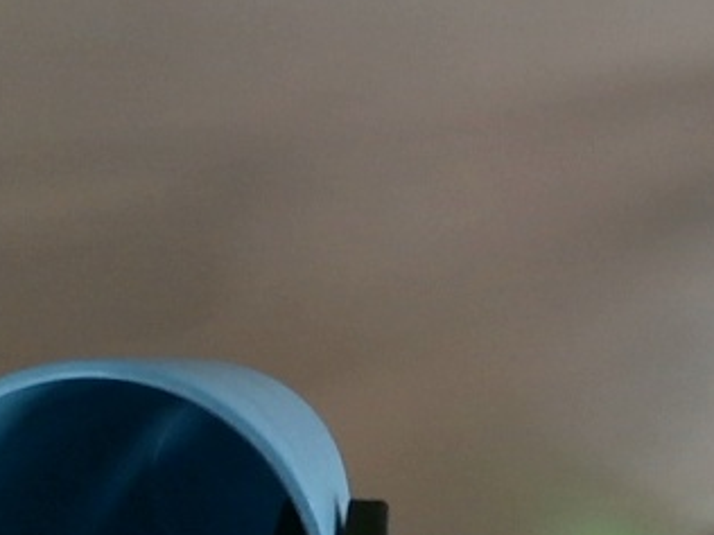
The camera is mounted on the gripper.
What depth does the camera see the surface at column 597, row 461 at? Tell me briefly. -> Its depth is about 0.690 meters.
In this image, which is closer: the surface at column 276, row 391 or the surface at column 30, row 64? Tell me briefly. -> Looks like the surface at column 276, row 391.
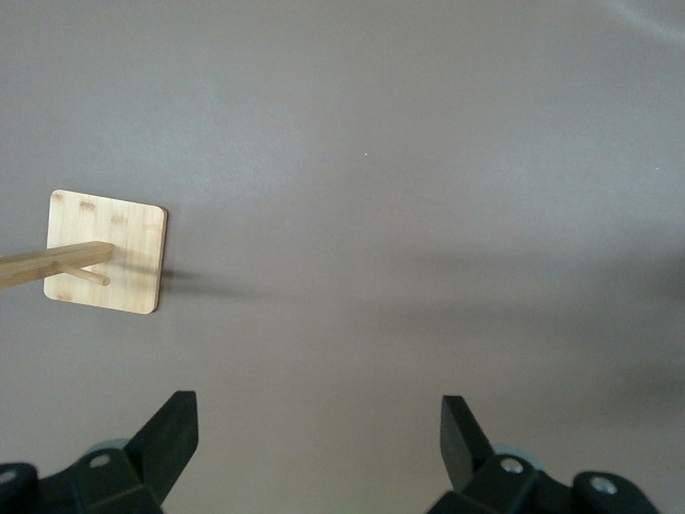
What depth does the camera see the surface at column 442, row 126 at? Tell me briefly. -> Its depth is about 0.596 meters.
In this image, which is closer: the surface at column 318, row 290 or the surface at column 74, row 478? Tell me briefly. -> Looks like the surface at column 74, row 478.
